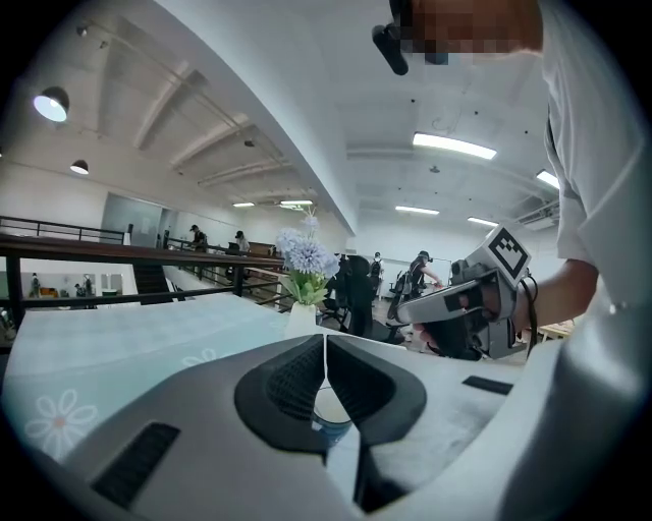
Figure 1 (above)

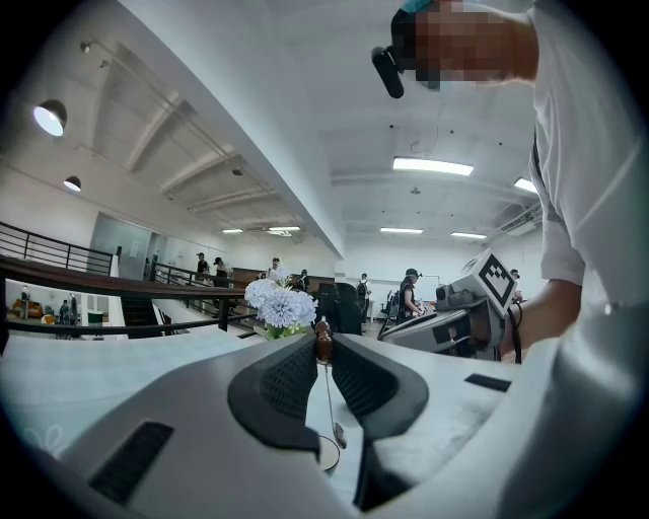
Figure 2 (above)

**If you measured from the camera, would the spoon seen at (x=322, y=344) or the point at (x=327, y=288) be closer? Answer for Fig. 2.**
The spoon seen at (x=322, y=344)

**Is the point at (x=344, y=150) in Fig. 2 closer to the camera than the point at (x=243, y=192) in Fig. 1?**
Yes

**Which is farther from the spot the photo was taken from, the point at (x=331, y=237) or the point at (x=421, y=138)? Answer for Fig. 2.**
The point at (x=331, y=237)

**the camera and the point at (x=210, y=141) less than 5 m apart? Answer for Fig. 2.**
Yes

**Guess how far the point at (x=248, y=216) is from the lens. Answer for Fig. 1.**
~5.95 m

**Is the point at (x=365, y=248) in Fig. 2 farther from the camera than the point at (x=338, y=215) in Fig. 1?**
Yes

